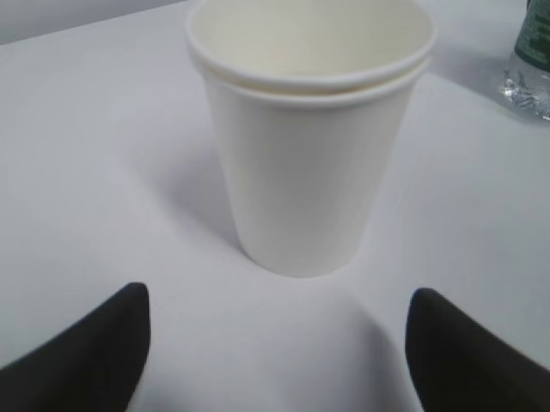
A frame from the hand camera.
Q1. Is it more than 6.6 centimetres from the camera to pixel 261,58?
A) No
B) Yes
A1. B

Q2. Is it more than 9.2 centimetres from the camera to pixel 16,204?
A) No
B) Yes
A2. B

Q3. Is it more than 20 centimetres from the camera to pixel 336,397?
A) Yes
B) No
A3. B

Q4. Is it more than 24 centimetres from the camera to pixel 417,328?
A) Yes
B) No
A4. B

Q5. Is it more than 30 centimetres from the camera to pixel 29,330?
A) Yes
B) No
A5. B

